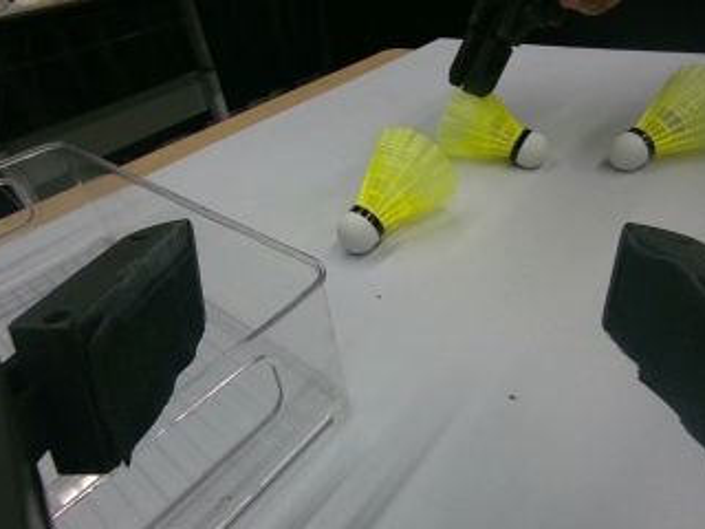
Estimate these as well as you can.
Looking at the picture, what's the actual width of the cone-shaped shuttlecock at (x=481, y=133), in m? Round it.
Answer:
About 0.04 m.
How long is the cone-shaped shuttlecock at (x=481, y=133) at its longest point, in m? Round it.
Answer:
It comes to about 0.08 m.
